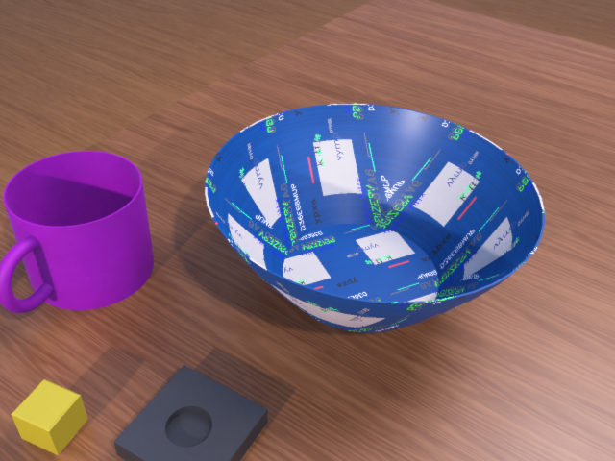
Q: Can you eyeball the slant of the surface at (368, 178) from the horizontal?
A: 56°.
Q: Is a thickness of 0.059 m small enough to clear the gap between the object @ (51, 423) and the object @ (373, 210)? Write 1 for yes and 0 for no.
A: 1
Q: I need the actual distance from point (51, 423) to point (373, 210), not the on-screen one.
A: 0.319 m.
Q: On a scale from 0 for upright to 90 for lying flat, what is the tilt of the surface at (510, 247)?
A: 31°.
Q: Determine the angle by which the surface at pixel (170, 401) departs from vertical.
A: 90°.
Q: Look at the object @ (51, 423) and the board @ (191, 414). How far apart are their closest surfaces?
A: 0.032 m.
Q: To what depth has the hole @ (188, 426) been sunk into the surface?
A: 0.006 m.
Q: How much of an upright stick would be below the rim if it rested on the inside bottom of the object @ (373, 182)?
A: 0.091 m.
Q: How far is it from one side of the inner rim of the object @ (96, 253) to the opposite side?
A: 0.095 m.
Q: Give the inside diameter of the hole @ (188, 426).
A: 0.029 m.
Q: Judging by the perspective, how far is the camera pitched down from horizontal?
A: 39°.
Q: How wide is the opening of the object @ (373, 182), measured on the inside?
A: 0.244 m.
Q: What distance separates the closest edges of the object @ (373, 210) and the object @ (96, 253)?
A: 0.051 m.
